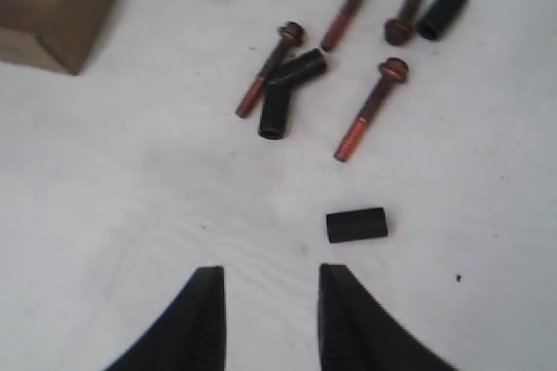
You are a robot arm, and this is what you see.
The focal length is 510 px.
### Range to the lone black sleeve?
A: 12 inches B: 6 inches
A

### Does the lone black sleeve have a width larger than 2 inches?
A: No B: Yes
A

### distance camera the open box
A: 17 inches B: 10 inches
A

